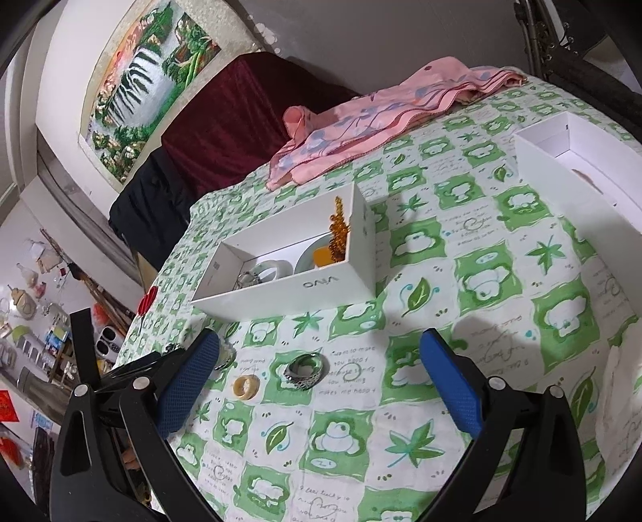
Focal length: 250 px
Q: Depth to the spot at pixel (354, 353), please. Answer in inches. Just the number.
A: 6.0
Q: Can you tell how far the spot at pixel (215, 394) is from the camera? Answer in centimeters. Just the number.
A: 19.2
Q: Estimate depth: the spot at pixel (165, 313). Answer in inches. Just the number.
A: 14.8
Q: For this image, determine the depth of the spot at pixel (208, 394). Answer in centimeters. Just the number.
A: 19.6
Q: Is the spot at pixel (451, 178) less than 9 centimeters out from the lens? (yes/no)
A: No
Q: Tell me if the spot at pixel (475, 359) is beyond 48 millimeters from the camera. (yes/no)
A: Yes
